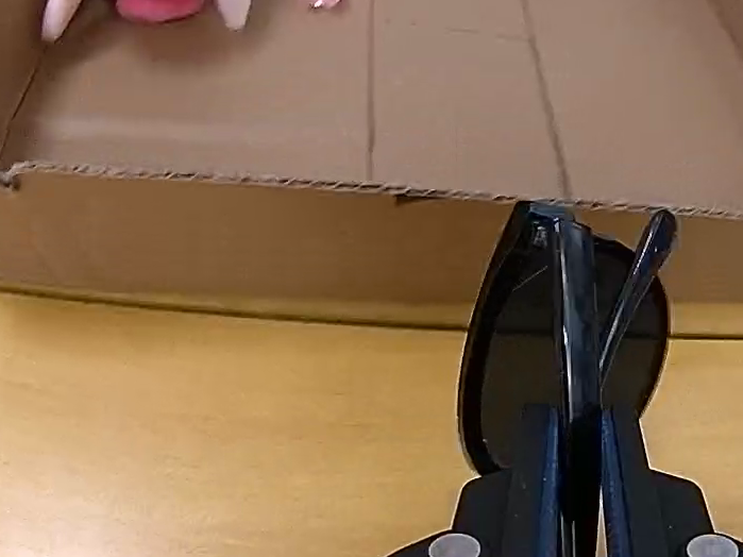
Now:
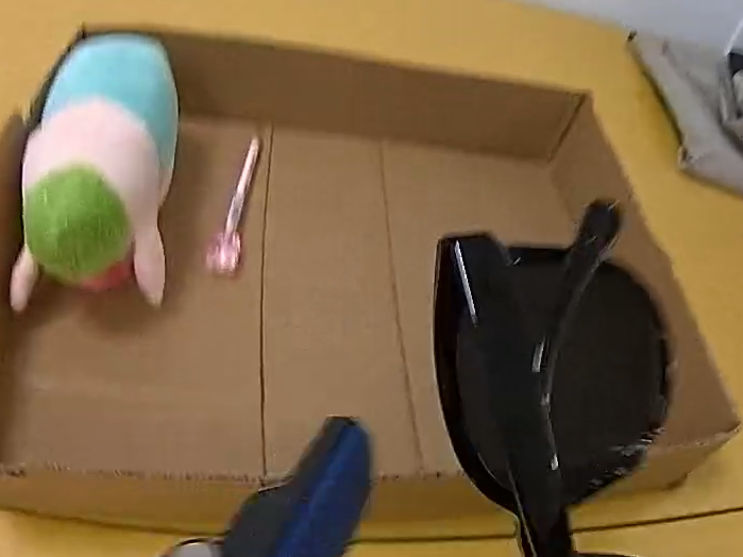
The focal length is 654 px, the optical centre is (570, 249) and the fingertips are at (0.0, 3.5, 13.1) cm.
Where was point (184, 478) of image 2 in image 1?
[262, 186]
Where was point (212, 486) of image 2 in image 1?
[301, 197]
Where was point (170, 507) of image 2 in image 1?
[235, 270]
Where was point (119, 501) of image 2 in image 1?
[159, 252]
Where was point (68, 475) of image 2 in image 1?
[85, 180]
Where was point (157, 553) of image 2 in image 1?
[200, 338]
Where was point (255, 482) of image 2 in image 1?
[369, 187]
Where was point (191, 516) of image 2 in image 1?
[267, 286]
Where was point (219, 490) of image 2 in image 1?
[311, 210]
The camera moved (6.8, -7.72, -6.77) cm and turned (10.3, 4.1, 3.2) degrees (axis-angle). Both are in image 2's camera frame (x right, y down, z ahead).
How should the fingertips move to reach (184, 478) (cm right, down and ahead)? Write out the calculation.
In image 1: (262, 186)
Lens distortion: too large to triangulate
Estimated depth ~ 21.7 cm
Right of the camera ~ -15.5 cm
Down from the camera ~ 9.2 cm
Offset = (right, down, depth) - fingertips = (-15.5, 9.2, 21.7) - (0.0, 3.5, 13.1) = (-15.5, 5.7, 8.6) cm
Would the fingertips close on that exact spot? no
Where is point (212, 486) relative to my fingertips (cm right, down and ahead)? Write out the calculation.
In image 1: (301, 197)
Lens distortion: too large to triangulate
Estimated depth ~ 23.0 cm
Right of the camera ~ -14.9 cm
Down from the camera ~ 9.9 cm
Offset = (right, down, depth) - fingertips = (-14.9, 9.9, 23.0) - (0.0, 3.5, 13.1) = (-14.9, 6.4, 9.9) cm
Would the fingertips close on that exact spot? no
